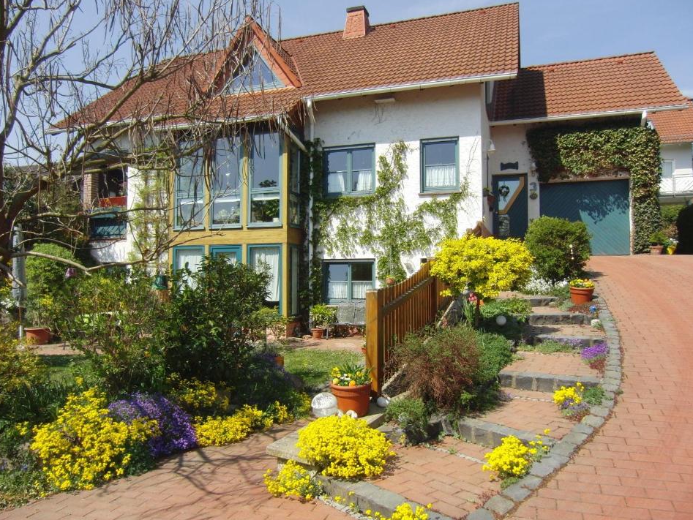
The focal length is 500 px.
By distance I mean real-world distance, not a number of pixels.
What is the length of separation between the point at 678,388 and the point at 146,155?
6511 mm

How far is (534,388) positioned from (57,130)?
20.8 feet

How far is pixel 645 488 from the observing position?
3822 mm

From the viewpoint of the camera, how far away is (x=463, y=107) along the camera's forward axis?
42.4 feet

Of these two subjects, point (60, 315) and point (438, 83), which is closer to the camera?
point (60, 315)

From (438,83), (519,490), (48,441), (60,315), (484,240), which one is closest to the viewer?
(519,490)

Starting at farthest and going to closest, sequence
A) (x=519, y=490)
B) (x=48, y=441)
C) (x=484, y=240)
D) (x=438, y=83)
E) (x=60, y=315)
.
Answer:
(x=438, y=83)
(x=484, y=240)
(x=60, y=315)
(x=48, y=441)
(x=519, y=490)

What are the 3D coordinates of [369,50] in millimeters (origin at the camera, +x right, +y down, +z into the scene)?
(736, -6600, 15667)

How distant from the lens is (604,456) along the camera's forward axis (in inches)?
172

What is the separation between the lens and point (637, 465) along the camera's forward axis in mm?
4165

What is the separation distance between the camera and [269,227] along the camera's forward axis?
43.2ft

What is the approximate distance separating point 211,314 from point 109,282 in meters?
1.22

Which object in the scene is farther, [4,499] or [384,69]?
[384,69]

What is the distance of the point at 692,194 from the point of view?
91.9 ft

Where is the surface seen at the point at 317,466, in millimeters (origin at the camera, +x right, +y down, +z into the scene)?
(-261, 1833, 4385)

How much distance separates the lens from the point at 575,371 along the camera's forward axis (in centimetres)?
643

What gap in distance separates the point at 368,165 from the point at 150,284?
29.0 ft

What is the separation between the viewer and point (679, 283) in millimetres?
10725

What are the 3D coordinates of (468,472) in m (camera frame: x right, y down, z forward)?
(1.08, 1.89, 4.39)

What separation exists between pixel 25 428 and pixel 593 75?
18289 mm

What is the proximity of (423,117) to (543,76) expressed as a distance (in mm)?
7085

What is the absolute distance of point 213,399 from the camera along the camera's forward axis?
19.7 ft
